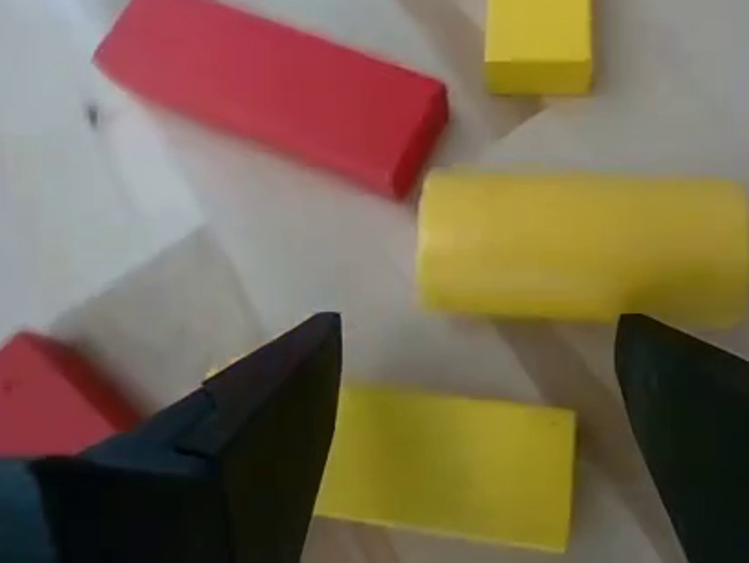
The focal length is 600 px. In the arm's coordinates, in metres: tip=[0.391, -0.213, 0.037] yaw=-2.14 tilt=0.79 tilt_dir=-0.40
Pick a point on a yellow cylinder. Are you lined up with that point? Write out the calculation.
Yellow cylinder: at (586, 246)
Spot straight below the gripper: (492, 368)
Gap right in the picture ≈ 0.020 m
Gap up in the picture ≈ 0.015 m
Picture right, in the arm's axes = (cos(yaw), sin(yaw)) = (cos(-2.14), sin(-2.14)) = (-0.539, -0.842)
Picture up, in the arm's axes = (-sin(yaw), cos(yaw)) = (0.842, -0.539)
Move = gap right × picture right + gap up × picture up = 0.020 × (-0.539, -0.842) + 0.015 × (0.842, -0.539) = (0.002, -0.025) m
Goal = tip + move = (0.391, -0.213) + (0.002, -0.025) = (0.393, -0.238) m
Distance to move = √(0.002² + (-0.025)²) = 0.025 m
Lined up (within 0.02 m)? 0.025 ≥ 0.02, so no
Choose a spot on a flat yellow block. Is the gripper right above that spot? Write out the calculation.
Flat yellow block: at (445, 457)
Spot straight below the gripper: (492, 368)
Gap right in the picture ≈ -0.009 m
Gap up in the picture ≈ -0.020 m
Picture right, in the arm's axes = (cos(yaw), sin(yaw)) = (cos(-2.14), sin(-2.14)) = (-0.539, -0.842)
Picture up, in the arm's axes = (-sin(yaw), cos(yaw)) = (0.842, -0.539)
Move = gap right × picture right + gap up × picture up = -0.009 × (-0.539, -0.842) + (-0.020) × (0.842, -0.539) = (-0.012, 0.018) m
Goal = tip + move = (0.391, -0.213) + (-0.012, 0.018) = (0.379, -0.195) m
Distance to move = √((-0.012)² + 0.018²) = 0.022 m
Lined up (within 0.02 m)? 0.022 ≥ 0.02, so no
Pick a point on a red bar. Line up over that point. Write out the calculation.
Red bar: at (271, 81)
Spot straight below the gripper: (492, 368)
Gap right in the picture ≈ -0.048 m
Gap up in the picture ≈ 0.066 m
Picture right, in the arm's axes = (cos(yaw), sin(yaw)) = (cos(-2.14), sin(-2.14)) = (-0.539, -0.842)
Picture up, in the arm's axes = (-sin(yaw), cos(yaw)) = (0.842, -0.539)
Move = gap right × picture right + gap up × picture up = -0.048 × (-0.539, -0.842) + 0.066 × (0.842, -0.539) = (0.081, 0.005) m
Goal = tip + move = (0.391, -0.213) + (0.081, 0.005) = (0.472, -0.208) m
Distance to move = √(0.081² + 0.005²) = 0.081 m
Lined up before moving (within 0.02 m)? 0.081 ≥ 0.02, so no
